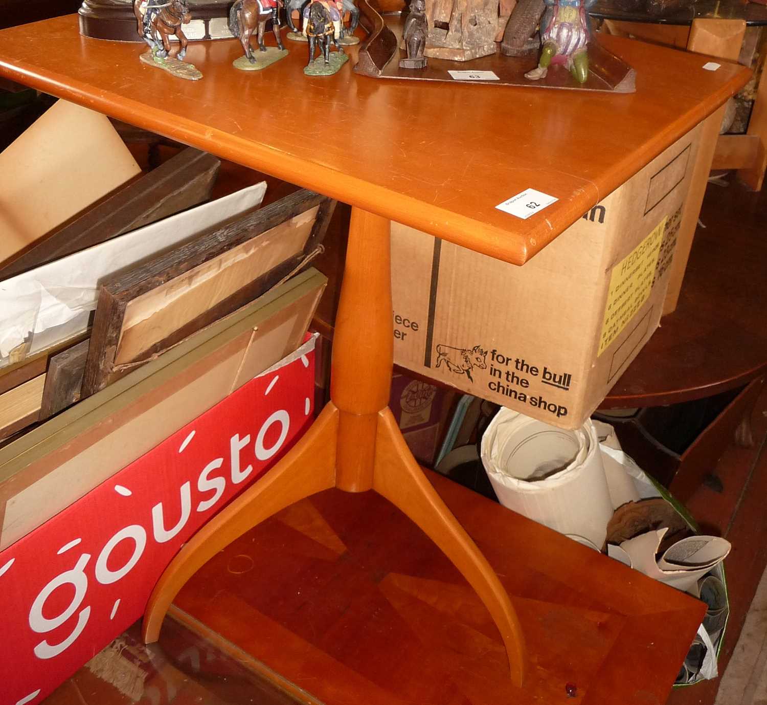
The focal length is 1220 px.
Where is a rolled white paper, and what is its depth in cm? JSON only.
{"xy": [548, 473], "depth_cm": 175.8}
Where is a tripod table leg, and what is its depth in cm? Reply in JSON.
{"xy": [250, 511], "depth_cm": 153.1}
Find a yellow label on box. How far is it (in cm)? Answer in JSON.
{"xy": [630, 285], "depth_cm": 142.2}
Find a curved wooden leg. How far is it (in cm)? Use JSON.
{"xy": [444, 533], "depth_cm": 150.5}
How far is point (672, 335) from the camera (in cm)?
168.6
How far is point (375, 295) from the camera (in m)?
1.383
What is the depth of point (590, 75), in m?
1.332
